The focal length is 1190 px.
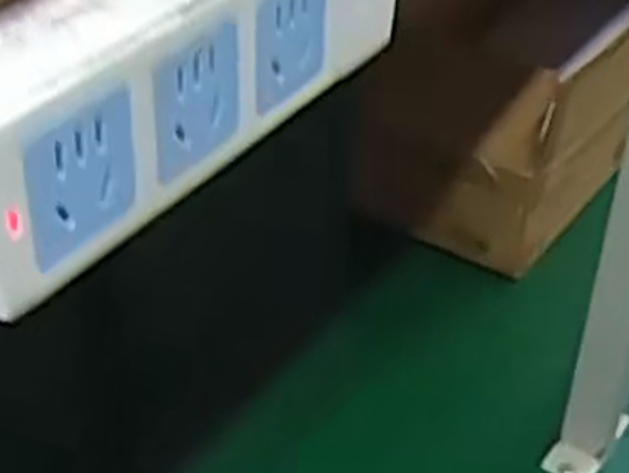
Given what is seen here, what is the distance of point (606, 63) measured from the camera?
1.11 m

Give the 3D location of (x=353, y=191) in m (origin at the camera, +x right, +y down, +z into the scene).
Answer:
(0.038, -0.044, 1.161)

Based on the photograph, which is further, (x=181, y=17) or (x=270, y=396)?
(x=270, y=396)

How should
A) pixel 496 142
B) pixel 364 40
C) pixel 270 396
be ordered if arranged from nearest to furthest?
pixel 364 40
pixel 496 142
pixel 270 396

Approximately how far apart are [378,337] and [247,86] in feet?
3.15

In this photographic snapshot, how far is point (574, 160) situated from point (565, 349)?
26.8cm

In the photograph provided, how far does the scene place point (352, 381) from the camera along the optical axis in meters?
1.28

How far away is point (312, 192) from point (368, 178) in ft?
0.20

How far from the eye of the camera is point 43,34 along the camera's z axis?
26.6cm

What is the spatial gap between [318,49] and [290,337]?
0.91 m

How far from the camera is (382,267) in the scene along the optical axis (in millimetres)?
1221

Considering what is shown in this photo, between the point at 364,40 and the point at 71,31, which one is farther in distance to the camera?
the point at 364,40

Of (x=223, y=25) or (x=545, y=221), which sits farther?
(x=545, y=221)

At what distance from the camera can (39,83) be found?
25.4 cm

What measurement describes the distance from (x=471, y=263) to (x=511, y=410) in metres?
0.22

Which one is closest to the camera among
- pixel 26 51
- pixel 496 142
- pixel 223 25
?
pixel 26 51

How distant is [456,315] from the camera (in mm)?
1287

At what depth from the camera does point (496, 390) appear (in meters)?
1.35

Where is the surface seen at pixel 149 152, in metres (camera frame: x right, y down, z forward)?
(-0.040, -0.020, 0.289)

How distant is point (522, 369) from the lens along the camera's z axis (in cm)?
135.1

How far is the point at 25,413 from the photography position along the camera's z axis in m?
1.02

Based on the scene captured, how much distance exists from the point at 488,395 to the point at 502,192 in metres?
0.28

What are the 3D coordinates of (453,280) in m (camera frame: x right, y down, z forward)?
(0.146, 0.046, 1.255)
